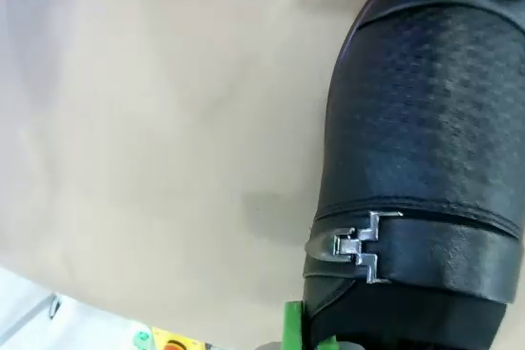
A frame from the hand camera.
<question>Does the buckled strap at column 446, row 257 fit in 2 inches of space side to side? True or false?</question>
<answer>true</answer>
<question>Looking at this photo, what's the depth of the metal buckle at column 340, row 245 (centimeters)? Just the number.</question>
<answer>12.0</answer>
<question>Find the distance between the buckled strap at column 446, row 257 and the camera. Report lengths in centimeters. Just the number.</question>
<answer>10.5</answer>
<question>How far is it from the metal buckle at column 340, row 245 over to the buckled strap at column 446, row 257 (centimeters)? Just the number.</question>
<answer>3.7</answer>
